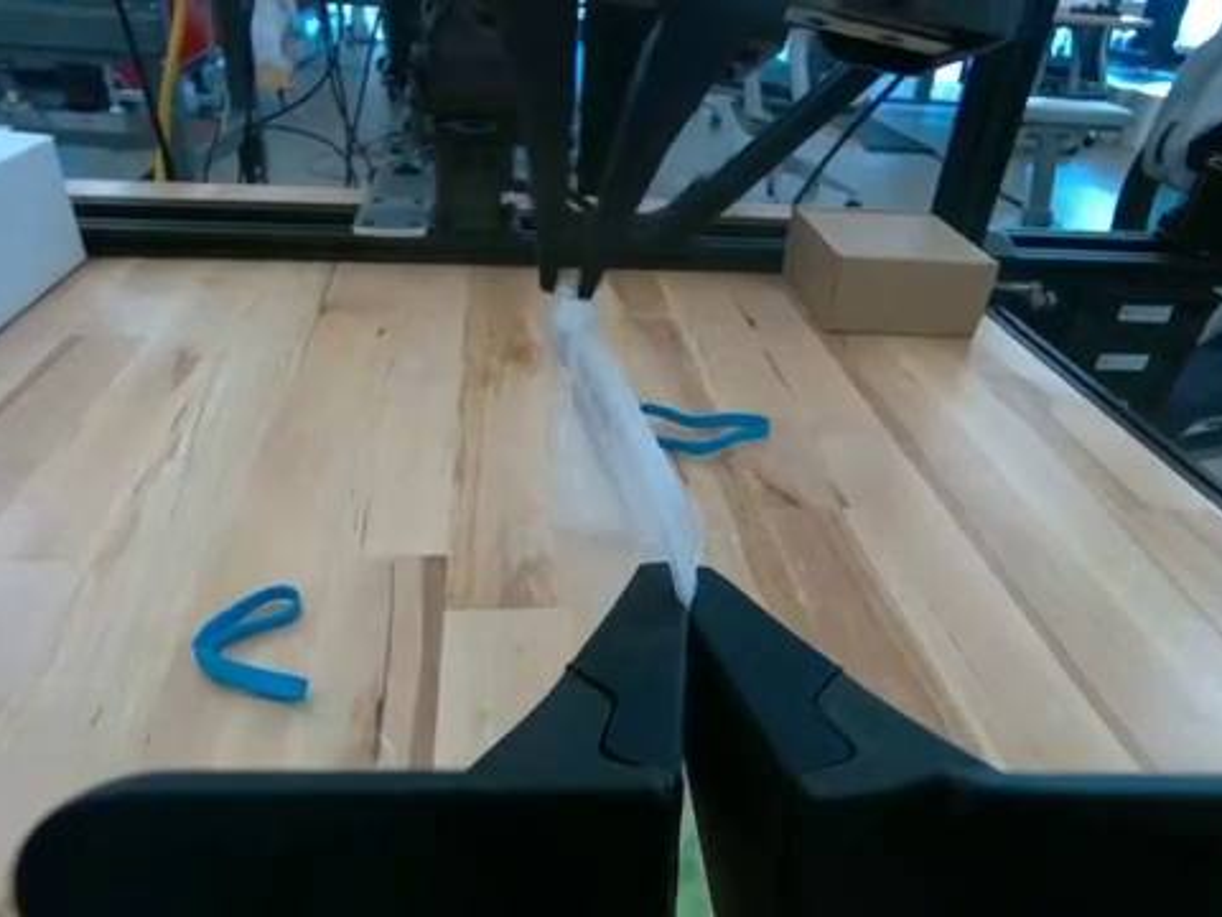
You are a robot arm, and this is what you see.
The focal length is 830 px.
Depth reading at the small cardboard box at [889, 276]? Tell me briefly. 518 millimetres or so.
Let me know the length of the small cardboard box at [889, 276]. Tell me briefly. About 137 millimetres.
